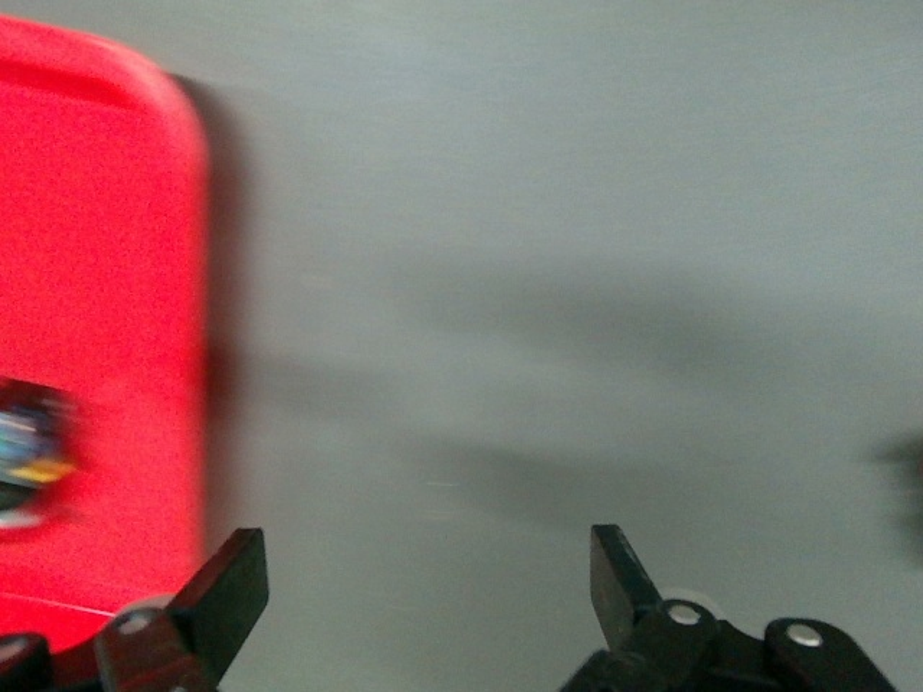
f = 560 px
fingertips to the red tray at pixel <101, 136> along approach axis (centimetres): 8
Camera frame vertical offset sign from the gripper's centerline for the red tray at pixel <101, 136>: up
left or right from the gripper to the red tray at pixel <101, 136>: left
